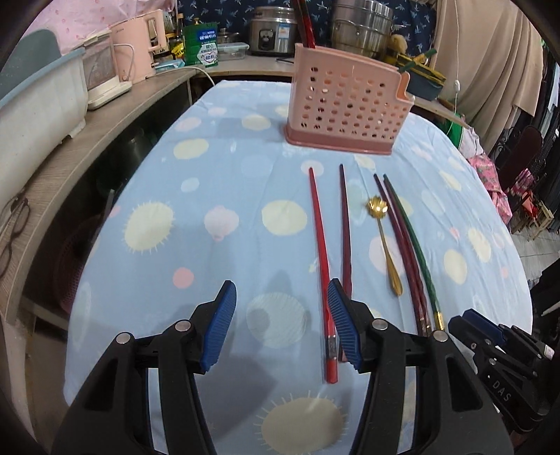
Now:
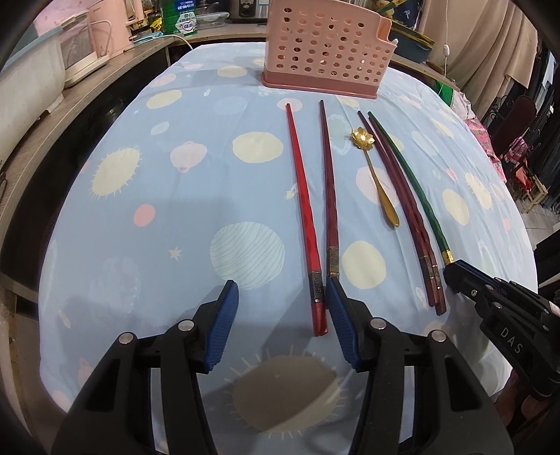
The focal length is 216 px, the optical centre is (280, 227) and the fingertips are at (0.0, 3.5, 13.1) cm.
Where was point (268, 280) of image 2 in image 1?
[293, 342]
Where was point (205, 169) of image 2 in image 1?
[237, 238]
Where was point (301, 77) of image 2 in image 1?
[323, 136]
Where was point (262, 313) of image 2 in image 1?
[287, 367]
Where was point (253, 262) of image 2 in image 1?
[281, 326]
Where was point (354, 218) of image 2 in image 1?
[365, 287]
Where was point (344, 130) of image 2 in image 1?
[360, 197]
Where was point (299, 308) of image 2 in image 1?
[317, 363]
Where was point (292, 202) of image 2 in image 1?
[314, 274]
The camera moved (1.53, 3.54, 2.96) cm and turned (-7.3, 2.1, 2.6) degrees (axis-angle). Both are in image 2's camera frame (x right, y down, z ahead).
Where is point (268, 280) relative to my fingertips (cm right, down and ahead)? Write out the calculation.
In image 1: (293, 342)
Lens distortion: too large to triangulate
Depth ~ 12.9 cm
Right of the camera = (x - centre x) * depth / focal length = (268 - 280) * 12.9 / 216 = -0.7 cm
Down from the camera = (y - centre y) * depth / focal length = (280 - 227) * 12.9 / 216 = 3.2 cm
From the fingertips = (right, down, depth) - fingertips = (-0.7, 3.2, 12.9) - (0.0, 3.5, 13.1) = (-0.7, -0.3, -0.2) cm
If I closed now, would that point be between the fingertips? yes
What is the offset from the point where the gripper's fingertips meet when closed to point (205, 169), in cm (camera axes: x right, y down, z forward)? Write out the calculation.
In image 1: (237, 238)
Lens distortion: too large to triangulate
Depth ~ 16.8 cm
Right of the camera ~ -6.3 cm
Down from the camera ~ -4.8 cm
From the fingertips = (right, down, depth) - fingertips = (-6.3, -4.8, 16.8) - (0.0, 3.5, 13.1) = (-6.3, -8.3, 3.7) cm
If I closed now, would that point be between the fingertips? no
